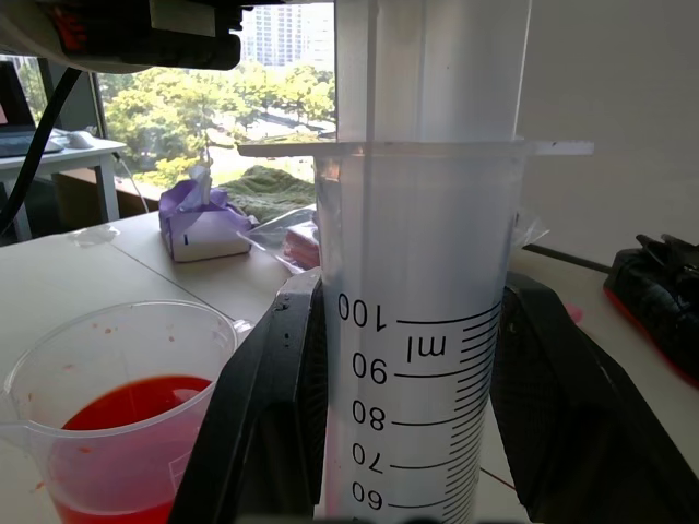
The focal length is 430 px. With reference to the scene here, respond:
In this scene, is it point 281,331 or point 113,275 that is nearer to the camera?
point 281,331

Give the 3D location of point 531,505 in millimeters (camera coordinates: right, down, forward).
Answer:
(30, 38, 67)

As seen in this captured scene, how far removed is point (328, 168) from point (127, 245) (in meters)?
0.595

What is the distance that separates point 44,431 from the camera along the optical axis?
6.31 inches

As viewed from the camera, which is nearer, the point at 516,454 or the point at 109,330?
the point at 516,454

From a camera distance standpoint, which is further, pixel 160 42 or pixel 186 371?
pixel 186 371

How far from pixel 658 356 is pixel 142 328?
0.426 metres

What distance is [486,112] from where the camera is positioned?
0.216ft

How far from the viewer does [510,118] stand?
69 millimetres

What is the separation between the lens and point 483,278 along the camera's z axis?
0.235 feet

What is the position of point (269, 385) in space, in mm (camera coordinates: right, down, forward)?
(-11, 17, 61)

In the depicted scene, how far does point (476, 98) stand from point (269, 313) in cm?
4.8

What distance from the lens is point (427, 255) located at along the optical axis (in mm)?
68

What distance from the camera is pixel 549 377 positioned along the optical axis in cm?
6.2

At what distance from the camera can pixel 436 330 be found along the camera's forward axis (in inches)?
2.83

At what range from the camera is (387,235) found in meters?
0.068

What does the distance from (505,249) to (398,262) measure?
0.77 inches

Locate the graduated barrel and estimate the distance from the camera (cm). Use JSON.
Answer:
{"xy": [421, 326], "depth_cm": 7.2}
